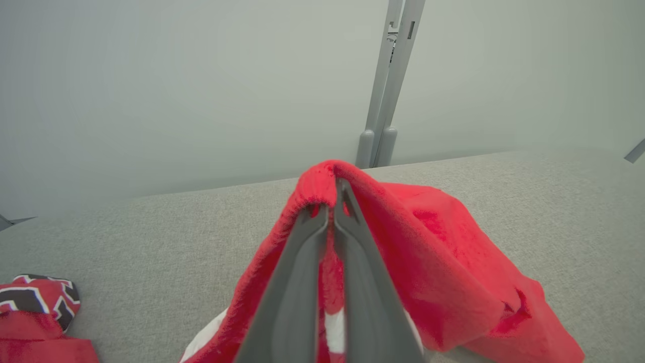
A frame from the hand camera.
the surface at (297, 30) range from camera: 465 mm.
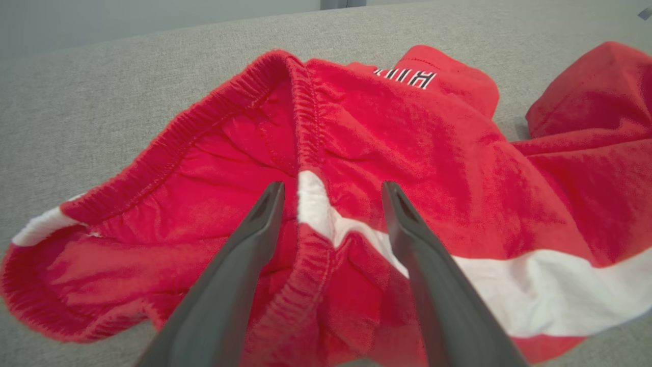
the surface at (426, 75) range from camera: 135 mm.
